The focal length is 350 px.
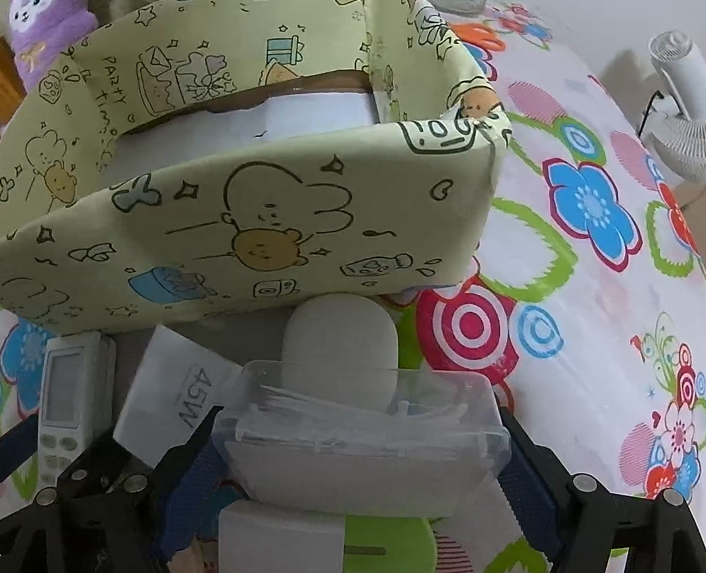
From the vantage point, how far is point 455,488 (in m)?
0.090

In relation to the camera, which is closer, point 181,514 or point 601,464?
point 181,514

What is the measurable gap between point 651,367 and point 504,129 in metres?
0.177

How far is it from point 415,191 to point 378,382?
55mm

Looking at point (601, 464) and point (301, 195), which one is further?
point (601, 464)

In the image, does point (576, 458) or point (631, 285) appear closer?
point (576, 458)

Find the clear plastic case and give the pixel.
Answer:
[362, 429]

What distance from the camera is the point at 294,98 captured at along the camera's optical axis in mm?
196

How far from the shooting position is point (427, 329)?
153 mm

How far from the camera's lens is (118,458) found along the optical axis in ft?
0.368

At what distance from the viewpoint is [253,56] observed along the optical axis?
163mm

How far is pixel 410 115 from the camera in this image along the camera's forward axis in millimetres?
122

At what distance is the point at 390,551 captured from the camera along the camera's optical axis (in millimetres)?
111

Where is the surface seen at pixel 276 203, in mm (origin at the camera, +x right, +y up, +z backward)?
(-17, 19, -76)

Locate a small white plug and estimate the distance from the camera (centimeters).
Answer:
[281,558], 9.0 centimeters

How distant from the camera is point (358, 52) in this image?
173mm

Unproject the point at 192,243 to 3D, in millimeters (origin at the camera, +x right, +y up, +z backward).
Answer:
(-42, 12, -84)

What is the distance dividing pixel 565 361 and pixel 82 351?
0.239 metres

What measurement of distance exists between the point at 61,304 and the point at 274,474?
0.339 ft
